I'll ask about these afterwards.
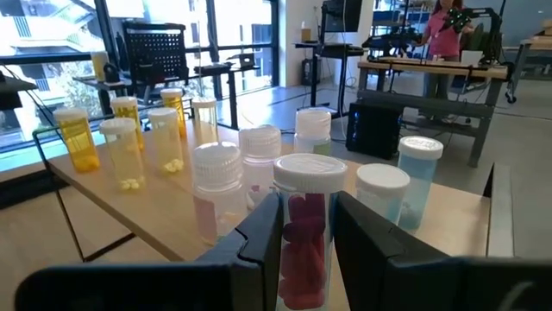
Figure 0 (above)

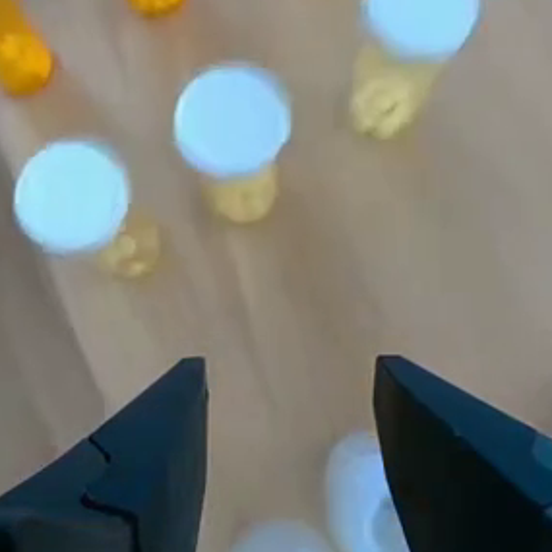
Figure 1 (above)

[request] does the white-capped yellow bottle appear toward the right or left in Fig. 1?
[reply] Right.
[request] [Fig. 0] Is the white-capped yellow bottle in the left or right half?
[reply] Left.
